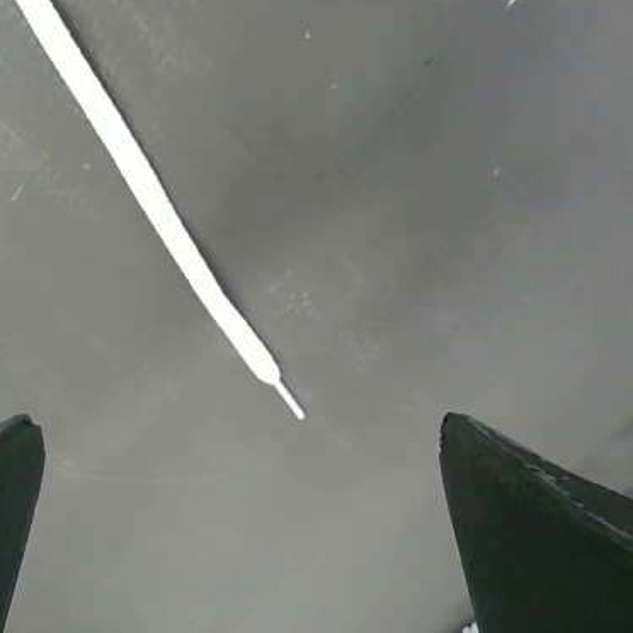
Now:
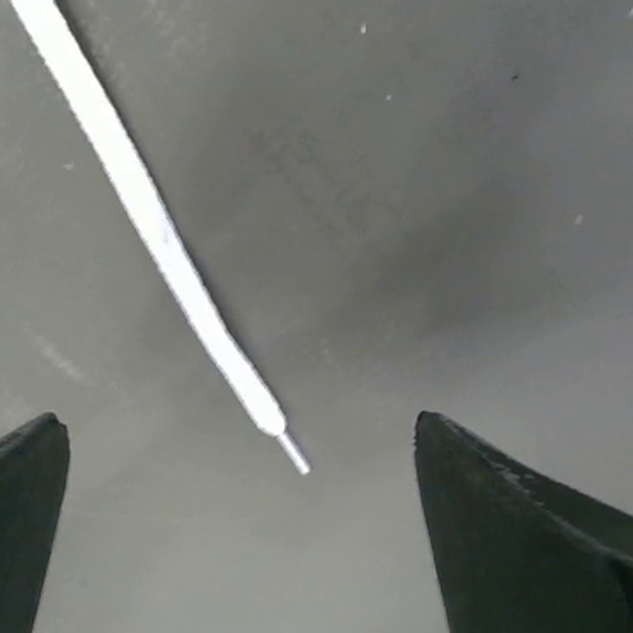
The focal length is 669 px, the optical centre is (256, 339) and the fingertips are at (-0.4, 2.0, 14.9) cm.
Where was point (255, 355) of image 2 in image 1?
[248, 313]
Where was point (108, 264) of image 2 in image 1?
[122, 245]
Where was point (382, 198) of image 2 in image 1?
[338, 168]
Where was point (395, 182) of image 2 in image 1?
[347, 154]
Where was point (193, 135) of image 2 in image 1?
[183, 130]
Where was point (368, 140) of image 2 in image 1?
[321, 122]
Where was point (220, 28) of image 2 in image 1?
[198, 44]
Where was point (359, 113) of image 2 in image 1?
[312, 100]
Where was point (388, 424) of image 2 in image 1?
[370, 364]
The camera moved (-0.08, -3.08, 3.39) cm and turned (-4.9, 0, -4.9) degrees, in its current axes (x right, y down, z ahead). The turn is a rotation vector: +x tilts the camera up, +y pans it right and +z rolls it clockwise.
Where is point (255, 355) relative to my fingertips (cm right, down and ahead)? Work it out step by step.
Match in image 1: (248, 313)
Lens distortion: small
Without the rotation = (248, 313) rotated by (4.9, 0, 4.9) degrees = (253, 255)
Parallax in y = 255 - 355 = -100 px
Pixels from centre = 255 - 339 = -84 px
Depth = (focal length × move down - pixels from centre × move ahead) / parallax = (669 × (-3.08) - (-84) × 3.39) / (-100) = (-2060.52 - (-284.76)) / (-100) = -1775.76 / (-100) = 17.8 cm
Right of the camera = (x - centre x) × depth / focal length = (255 - 256) × 17.8 / 669 = 0.0 cm
Down from the camera = (y - centre y) × depth / focal length = (355 - 339) × 17.8 / 669 = 0.4 cm
From the fingertips = (right, down, depth) - fingertips = (0.0, 0.4, 17.8) - (-0.4, 2.0, 14.9) = (0.4, -1.6, 2.9) cm
Between the fingers? no
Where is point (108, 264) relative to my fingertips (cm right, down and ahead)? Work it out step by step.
Match in image 1: (122, 245)
Lens distortion: small
Without the rotation = (122, 245) rotated by (4.9, 0, 4.9) degrees = (131, 174)
Parallax in y = 174 - 264 = -90 px
Pixels from centre = 174 - 339 = -165 px
Depth = (focal length × move down - pixels from centre × move ahead) / parallax = (669 × (-3.08) - (-165) × 3.39) / (-90) = (-2060.52 - (-559.35)) / (-90) = -1501.17 / (-90) = 16.7 cm
Right of the camera = (x - centre x) × depth / focal length = (108 - 256) × 16.7 / 669 = -3.7 cm
Down from the camera = (y - centre y) × depth / focal length = (264 - 339) × 16.7 / 669 = -1.9 cm
From the fingertips = (right, down, depth) - fingertips = (-3.7, -1.9, 16.7) - (-0.4, 2.0, 14.9) = (-3.3, -3.9, 1.8) cm
Between the fingers? no
